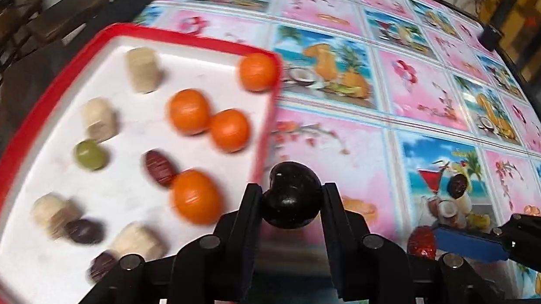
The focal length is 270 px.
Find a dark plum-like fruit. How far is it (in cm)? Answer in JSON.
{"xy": [290, 201], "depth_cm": 10.9}
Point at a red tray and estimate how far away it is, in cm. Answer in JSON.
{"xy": [267, 124], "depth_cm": 20.9}
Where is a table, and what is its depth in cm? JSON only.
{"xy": [435, 81], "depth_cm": 35.9}
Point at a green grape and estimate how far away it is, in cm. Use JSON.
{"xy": [91, 155], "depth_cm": 15.8}
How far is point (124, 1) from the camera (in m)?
0.330
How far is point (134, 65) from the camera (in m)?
0.202
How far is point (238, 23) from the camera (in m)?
0.339
